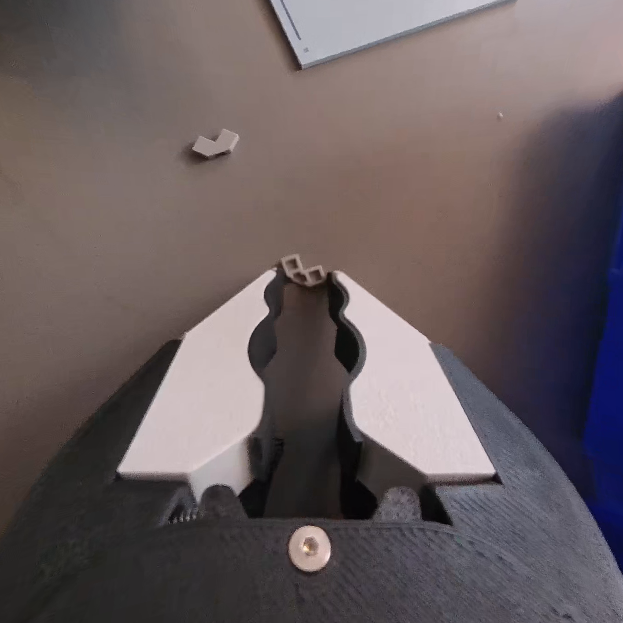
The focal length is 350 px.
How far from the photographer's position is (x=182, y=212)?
0.522 ft

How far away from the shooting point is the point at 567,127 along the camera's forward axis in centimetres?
17.3

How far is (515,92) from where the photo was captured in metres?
0.17

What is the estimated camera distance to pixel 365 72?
0.572 ft

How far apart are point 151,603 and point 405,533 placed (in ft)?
0.12

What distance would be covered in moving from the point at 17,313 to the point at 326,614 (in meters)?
0.17

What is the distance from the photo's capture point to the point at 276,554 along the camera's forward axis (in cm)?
5.0

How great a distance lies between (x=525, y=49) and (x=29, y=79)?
24.6 centimetres

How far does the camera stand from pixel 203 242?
0.16 m

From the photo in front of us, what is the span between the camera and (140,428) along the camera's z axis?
0.234 feet

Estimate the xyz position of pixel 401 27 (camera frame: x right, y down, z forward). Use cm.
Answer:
(4.6, -14.4, 17.7)

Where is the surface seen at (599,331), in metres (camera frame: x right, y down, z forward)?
(0.128, 0.009, 0.157)

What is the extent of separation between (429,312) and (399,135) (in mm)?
87

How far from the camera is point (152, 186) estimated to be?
6.32 inches

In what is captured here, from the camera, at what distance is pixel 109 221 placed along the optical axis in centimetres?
15.7

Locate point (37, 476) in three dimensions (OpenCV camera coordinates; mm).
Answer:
(-106, 64, 139)

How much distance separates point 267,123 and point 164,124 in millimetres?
48

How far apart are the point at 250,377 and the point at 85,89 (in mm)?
174
